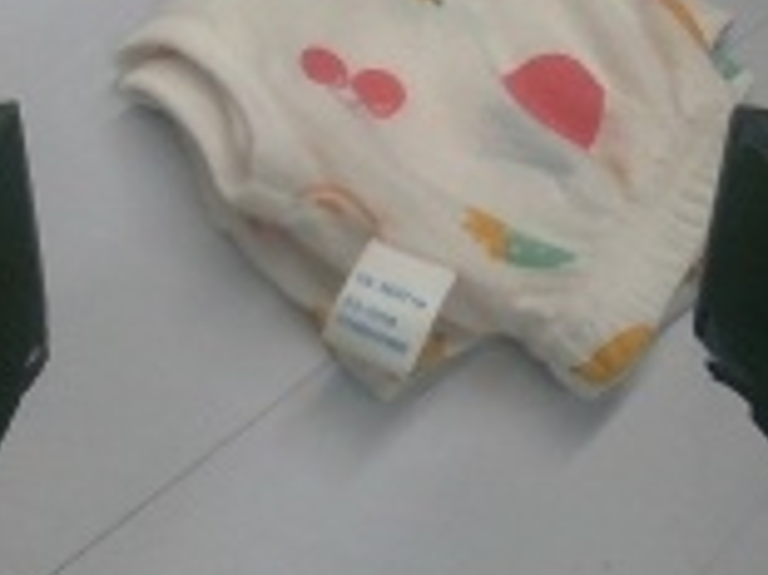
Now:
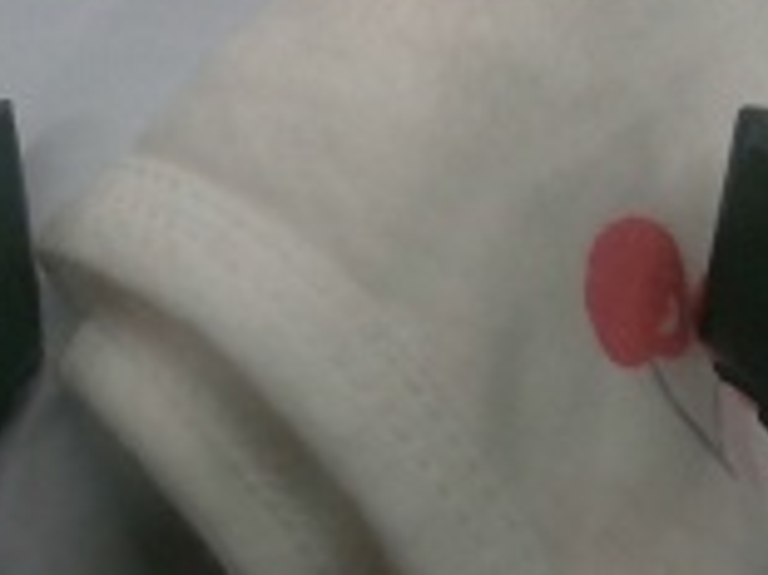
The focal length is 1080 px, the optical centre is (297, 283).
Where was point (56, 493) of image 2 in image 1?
[112, 141]
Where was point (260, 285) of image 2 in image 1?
[183, 30]
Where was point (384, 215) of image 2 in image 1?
[224, 19]
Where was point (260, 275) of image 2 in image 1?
[183, 28]
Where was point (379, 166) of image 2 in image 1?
[223, 9]
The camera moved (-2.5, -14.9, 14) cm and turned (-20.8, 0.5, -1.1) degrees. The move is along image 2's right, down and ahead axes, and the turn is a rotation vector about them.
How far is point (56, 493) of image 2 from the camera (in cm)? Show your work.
Match in image 1: (112, 141)
Lens distortion: small
Corrected for the turn = (112, 141) rotated by (20.8, -0.5, 1.1) degrees = (85, -303)
Disparity in y = -303 − 493 = -796 px
Pixels from centre = -303 − 283 = -586 px
Depth = (focal length × move down − pixels from centre × move ahead) / disparity = (1080 × (-14.9) − (-586) × 14) / (-796) = (-16092 − (-8204)) / (-796) = -7888 / (-796) = 9.9 cm
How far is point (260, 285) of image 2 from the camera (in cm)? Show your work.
Match in image 1: (183, 30)
Lens distortion: small
Corrected for the turn = (183, 30) rotated by (20.8, -0.5, 1.1) degrees = (163, -448)
Disparity in y = -448 − 285 = -733 px
Pixels from centre = -448 − 283 = -731 px
Depth = (focal length × move down − pixels from centre × move ahead) / disparity = (1080 × (-14.9) − (-731) × 14) / (-733) = (-16092 − (-10234)) / (-733) = -5858 / (-733) = 8.0 cm
